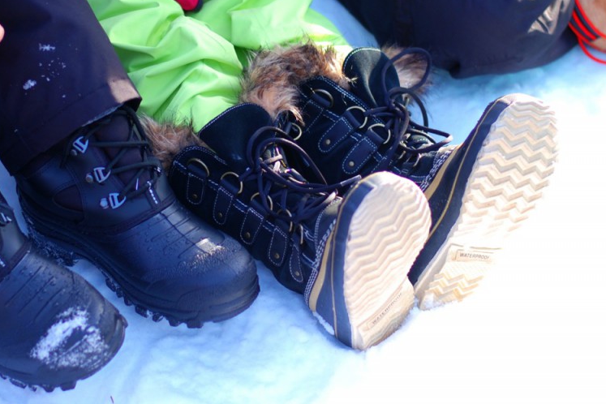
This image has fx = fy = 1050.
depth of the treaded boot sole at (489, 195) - 43.4 inches.
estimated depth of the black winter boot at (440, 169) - 45.0 inches.
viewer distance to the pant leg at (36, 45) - 42.6 inches.
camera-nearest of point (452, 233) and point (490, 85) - Point (452, 233).
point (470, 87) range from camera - 58.6 inches.
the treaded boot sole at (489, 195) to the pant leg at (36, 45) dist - 19.6 inches.
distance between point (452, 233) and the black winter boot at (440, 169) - 3.0 inches.
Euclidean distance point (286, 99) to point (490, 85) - 15.6 inches.
